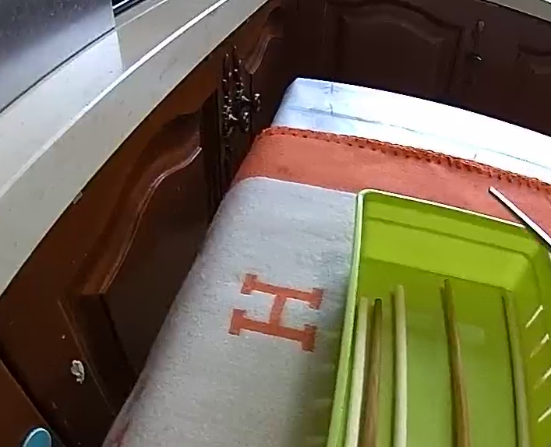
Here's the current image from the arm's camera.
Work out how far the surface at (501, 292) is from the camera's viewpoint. 27.8 centimeters
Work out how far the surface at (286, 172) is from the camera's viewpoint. 36.1 centimeters
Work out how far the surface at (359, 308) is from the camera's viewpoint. 25.6 centimeters
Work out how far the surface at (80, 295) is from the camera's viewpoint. 30.9 centimeters
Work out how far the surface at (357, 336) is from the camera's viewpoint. 24.1 centimeters
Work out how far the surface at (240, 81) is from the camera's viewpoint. 56.2 centimeters
